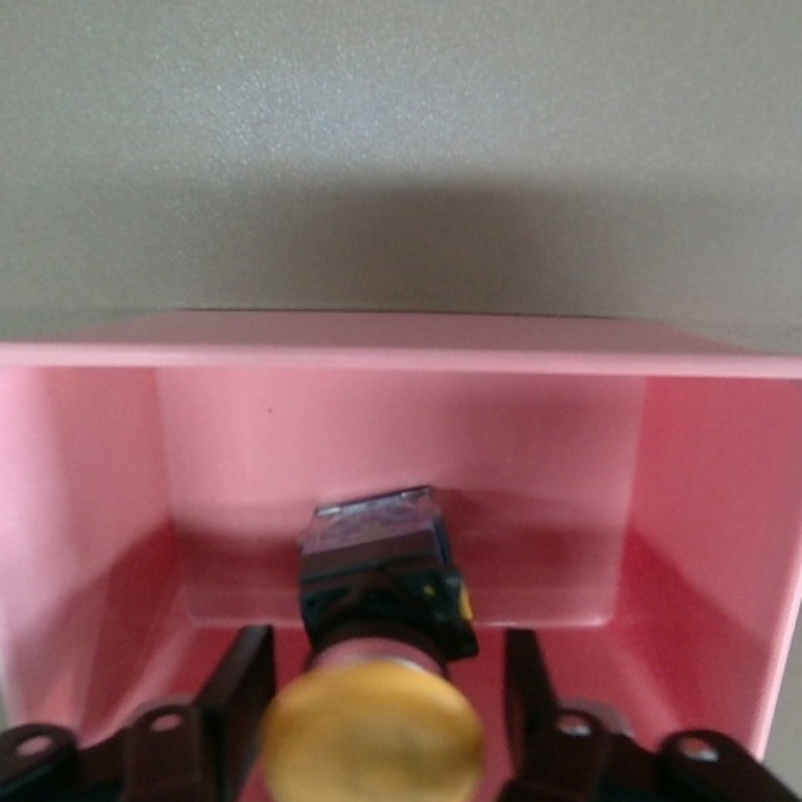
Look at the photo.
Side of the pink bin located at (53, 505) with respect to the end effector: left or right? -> left
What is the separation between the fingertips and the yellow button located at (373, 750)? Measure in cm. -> 4.9 centimeters
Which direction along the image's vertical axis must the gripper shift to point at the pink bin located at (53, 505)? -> up
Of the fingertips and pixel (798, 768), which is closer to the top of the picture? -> the fingertips
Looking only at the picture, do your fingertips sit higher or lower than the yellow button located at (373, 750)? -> higher
